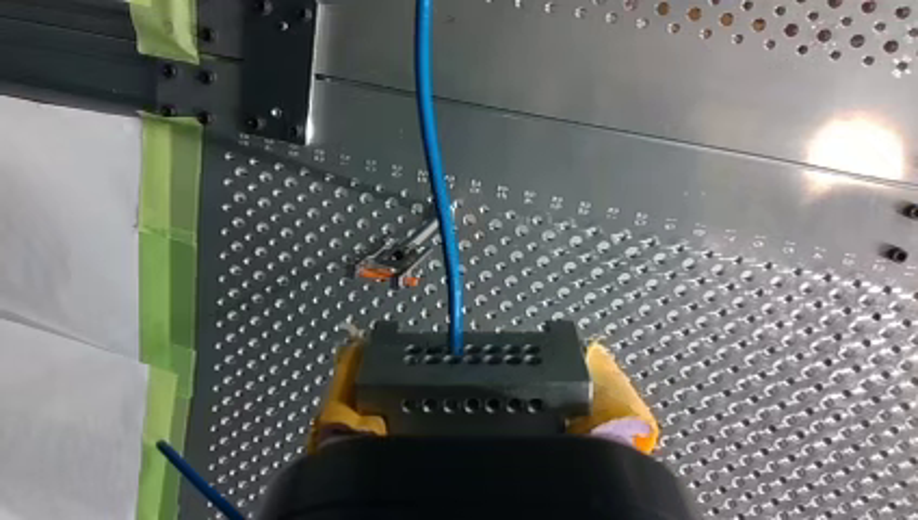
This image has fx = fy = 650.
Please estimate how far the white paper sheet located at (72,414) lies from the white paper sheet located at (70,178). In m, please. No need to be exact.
Looks like 0.23 m.
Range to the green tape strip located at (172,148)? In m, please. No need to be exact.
Its depth is about 0.51 m.
